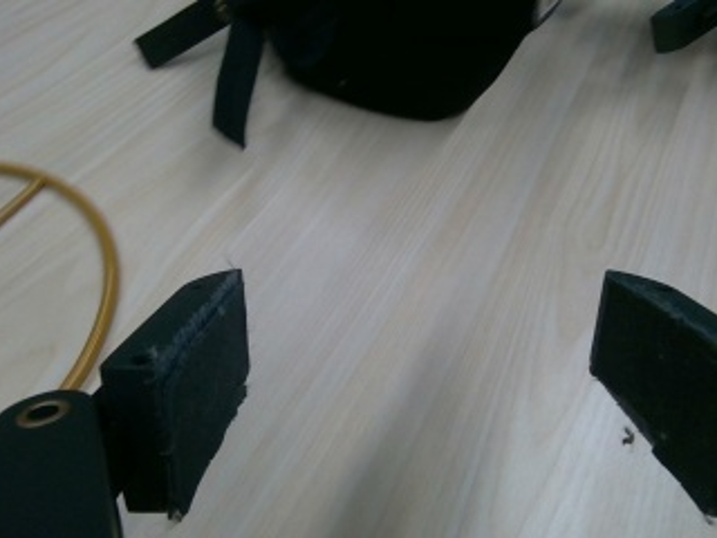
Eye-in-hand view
Question: Please compare the point at column 292, row 81 and the point at column 529, row 214 and say which is nearer to the camera.
Answer: the point at column 529, row 214

Question: farther from camera: the cap at column 397, row 54 or the point at column 19, row 274?
Answer: the cap at column 397, row 54

Question: What's the depth to the point at column 225, row 444 (cm)?
Answer: 16.4 cm

Question: Estimate how far from the lens the point at column 478, row 81 is. Give it in cm.
Answer: 25.4 cm

Question: Estimate the distance between the camera and the point at column 489, row 496. Give it in cm.
Answer: 15.8 cm

Question: How far into the scene is the point at column 637, row 382, counting from the camera (cm)?
Answer: 8.3 cm

Question: If I drew a straight line from the point at column 637, row 382 to the cap at column 397, row 54, how long would it be (cm)?
Answer: 20.7 cm

Question: Measure how far the point at column 225, row 444 and the point at column 489, row 496 are from each other. Give it in cm.
Answer: 8.9 cm

